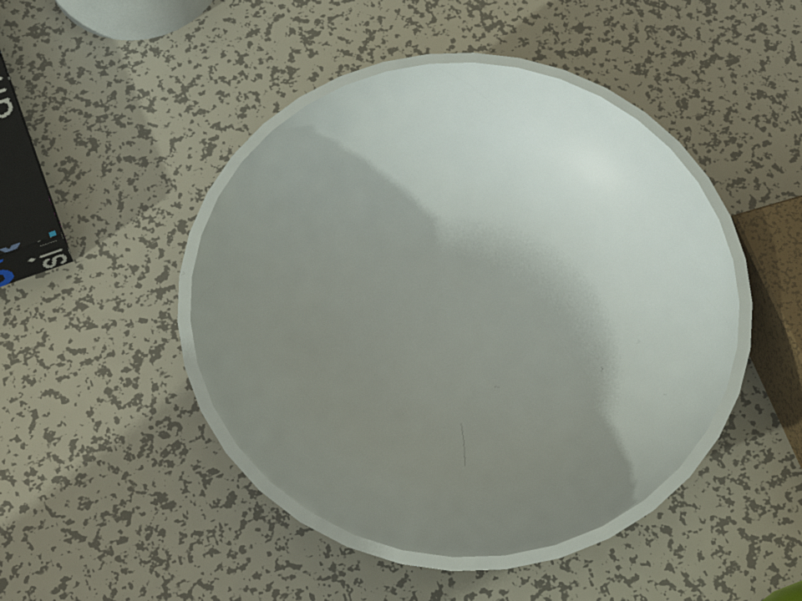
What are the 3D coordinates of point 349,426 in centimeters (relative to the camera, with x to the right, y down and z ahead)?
(-1.3, 3.1, 36.1)

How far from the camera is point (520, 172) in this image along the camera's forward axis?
0.384 metres

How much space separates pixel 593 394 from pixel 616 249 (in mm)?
39

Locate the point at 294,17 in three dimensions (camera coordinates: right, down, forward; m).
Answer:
(-0.031, -0.081, 0.419)

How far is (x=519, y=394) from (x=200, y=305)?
82 millimetres

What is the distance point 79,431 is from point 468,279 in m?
0.106

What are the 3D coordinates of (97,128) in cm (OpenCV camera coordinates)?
(-8.4, -4.8, 40.4)

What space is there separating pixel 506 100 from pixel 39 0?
0.470ft

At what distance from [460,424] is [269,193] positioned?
0.076 m

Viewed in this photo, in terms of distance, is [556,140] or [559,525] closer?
[559,525]

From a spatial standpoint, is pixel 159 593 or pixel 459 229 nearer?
pixel 159 593

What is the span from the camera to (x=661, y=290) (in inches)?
14.43

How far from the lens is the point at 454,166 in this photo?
15.18 inches

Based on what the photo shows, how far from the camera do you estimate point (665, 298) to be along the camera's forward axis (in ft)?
1.199

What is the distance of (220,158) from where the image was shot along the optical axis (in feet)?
1.310

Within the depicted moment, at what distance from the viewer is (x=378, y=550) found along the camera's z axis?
1.038 feet

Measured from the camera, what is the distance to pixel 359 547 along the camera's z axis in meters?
0.317

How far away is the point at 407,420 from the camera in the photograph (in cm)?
36.2

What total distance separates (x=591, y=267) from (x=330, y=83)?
82 millimetres

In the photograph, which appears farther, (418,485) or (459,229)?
(459,229)

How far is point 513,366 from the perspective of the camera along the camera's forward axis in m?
0.368
